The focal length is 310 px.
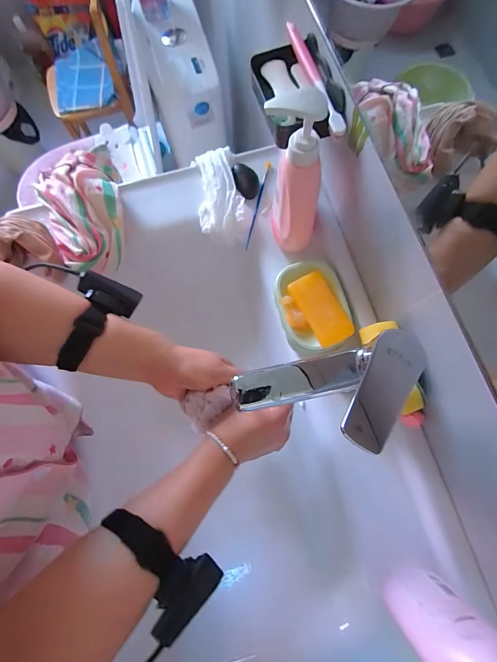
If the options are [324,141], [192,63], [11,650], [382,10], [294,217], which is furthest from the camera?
[382,10]

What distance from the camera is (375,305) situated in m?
0.429

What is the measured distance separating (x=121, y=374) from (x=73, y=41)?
85.42 inches

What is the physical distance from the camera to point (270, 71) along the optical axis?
16.22 inches

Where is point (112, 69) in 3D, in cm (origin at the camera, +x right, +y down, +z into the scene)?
(-55.3, -106.1, 125.5)

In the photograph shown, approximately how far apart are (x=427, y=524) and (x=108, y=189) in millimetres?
639

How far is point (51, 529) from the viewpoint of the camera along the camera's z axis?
33.8 centimetres

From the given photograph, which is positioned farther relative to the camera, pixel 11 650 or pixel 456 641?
pixel 456 641

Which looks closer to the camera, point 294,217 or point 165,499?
point 165,499

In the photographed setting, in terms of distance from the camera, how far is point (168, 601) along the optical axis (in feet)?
0.889

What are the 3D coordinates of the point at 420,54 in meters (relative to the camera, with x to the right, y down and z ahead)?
(0.979, -1.573, 1.755)

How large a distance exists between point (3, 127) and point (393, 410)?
78.81 inches

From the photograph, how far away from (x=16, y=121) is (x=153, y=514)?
1.902 m

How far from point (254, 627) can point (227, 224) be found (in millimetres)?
571

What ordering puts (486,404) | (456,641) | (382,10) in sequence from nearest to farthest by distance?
(456,641), (486,404), (382,10)

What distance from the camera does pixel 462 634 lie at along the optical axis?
26.6 centimetres

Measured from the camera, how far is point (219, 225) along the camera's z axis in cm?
50.1

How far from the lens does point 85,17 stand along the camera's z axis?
1.548 meters

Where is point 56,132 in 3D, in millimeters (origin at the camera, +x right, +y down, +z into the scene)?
(-1028, -1061, 1650)

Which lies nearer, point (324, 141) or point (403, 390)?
point (403, 390)

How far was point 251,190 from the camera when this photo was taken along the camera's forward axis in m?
0.506

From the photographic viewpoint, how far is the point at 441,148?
47.7cm

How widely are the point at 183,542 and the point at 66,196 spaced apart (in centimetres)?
47.3
